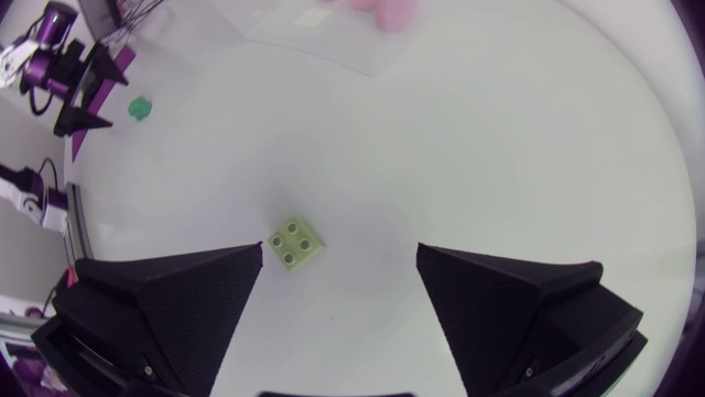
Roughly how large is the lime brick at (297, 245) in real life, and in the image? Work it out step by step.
True size ≈ 3.4 cm
Endpoints: (281, 225), (308, 259)
Size in the image = √((308 - 281)² + (259 - 225)²) = 43 px
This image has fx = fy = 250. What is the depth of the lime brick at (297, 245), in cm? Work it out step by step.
Depth = focal length × true size / size in the image = 250 × 3.4 / 43 = 19.8 cm
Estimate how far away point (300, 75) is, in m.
0.250
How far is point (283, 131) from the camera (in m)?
0.233
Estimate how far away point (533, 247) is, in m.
0.159
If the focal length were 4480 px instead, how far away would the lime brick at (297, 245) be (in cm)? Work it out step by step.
Depth = focal length × true size / size in the image = 4480 × 3.4 / 43 = 354.2 cm
